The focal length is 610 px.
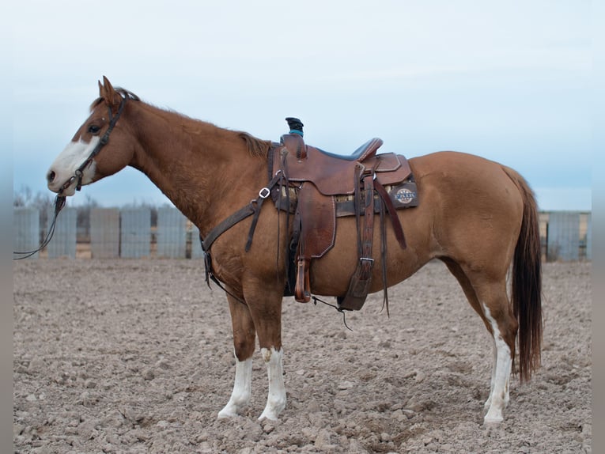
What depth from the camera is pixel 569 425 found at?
13.8ft

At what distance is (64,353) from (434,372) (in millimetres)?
3808

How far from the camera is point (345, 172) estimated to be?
14.4ft

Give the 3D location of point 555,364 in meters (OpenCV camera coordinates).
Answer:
(2.41, 1.30, 5.79)

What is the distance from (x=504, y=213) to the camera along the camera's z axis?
174 inches

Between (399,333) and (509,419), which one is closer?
(509,419)

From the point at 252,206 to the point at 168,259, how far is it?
41.2 ft

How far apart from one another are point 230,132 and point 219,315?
14.6ft

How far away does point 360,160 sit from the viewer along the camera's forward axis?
4.45 meters

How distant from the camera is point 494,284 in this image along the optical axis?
14.3ft

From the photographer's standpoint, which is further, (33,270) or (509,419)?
(33,270)

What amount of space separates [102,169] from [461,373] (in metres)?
3.61

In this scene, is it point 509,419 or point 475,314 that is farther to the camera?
point 475,314

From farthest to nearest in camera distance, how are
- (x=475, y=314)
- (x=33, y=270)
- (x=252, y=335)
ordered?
(x=33, y=270) > (x=475, y=314) > (x=252, y=335)

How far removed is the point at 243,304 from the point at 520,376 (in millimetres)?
2187

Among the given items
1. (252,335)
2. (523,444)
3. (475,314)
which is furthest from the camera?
(475,314)

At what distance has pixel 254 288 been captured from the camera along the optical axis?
4.20 meters

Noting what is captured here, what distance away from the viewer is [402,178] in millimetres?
4364

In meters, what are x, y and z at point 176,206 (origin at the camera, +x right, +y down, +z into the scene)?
(-0.94, -0.16, 4.55)

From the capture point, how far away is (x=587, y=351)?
6260 millimetres

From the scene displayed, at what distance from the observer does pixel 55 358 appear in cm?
612

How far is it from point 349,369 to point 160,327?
308cm

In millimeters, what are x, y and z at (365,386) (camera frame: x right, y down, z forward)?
(545, 1372, 5239)
